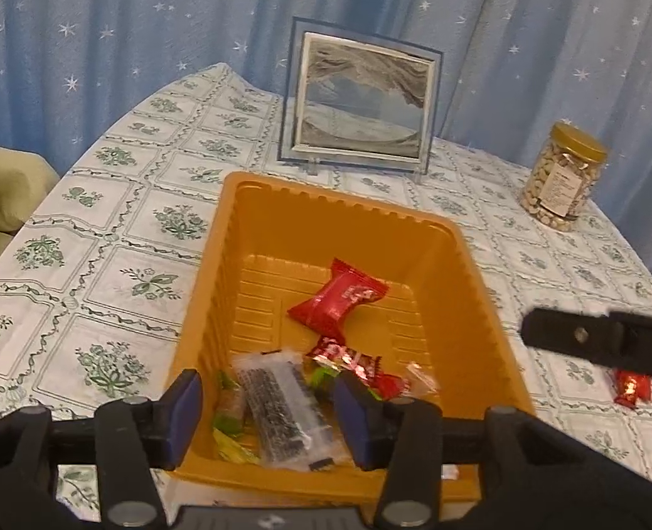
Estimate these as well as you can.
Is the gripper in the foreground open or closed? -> The gripper is open, with its two fingers spread apart.
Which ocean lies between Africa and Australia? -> The Indian Ocean lies between Africa and Australia.
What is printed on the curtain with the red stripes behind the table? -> The curtain isn't red-striped; it is blue with a pattern of white stars.
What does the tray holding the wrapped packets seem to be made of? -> Molded plastic
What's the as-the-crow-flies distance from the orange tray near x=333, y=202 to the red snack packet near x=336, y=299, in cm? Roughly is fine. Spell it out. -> Nine centimetres.
